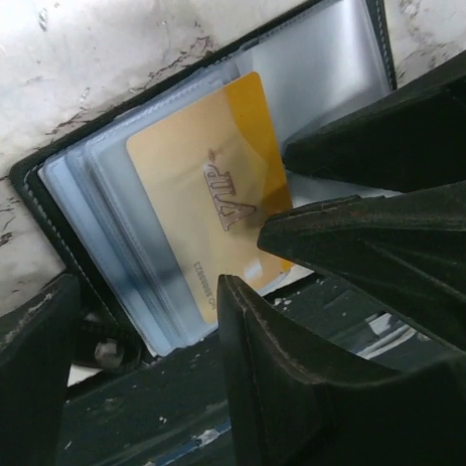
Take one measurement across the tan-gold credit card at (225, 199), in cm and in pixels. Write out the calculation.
Physical span ≈ 5.3 cm
Edge pixels: (163, 228), (284, 173)
Span in pixels = √((284 − 163)² + (228 − 173)²) = 133 px
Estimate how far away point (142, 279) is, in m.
0.168
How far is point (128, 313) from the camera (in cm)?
17.1
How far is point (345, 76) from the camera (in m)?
0.185
